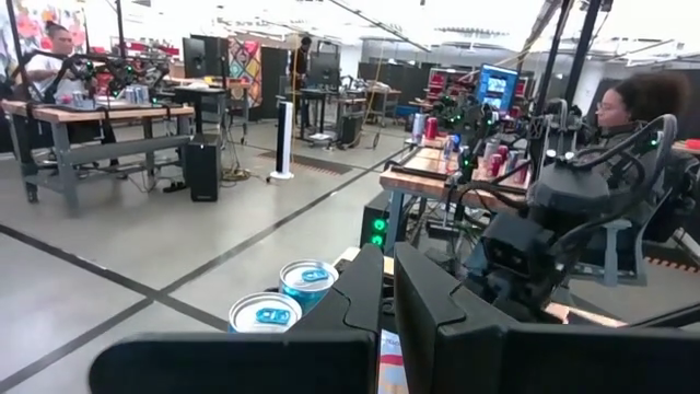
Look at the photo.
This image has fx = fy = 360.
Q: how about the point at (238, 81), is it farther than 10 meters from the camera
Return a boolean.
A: false
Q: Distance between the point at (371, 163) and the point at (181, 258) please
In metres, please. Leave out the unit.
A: 3.64
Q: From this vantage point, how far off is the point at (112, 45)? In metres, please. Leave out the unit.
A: 4.24
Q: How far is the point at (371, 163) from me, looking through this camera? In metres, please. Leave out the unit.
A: 5.68
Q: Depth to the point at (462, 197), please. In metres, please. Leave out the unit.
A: 1.67
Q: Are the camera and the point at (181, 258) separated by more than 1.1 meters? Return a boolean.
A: true
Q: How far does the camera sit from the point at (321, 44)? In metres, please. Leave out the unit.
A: 5.69
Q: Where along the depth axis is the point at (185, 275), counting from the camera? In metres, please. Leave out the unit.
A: 2.35
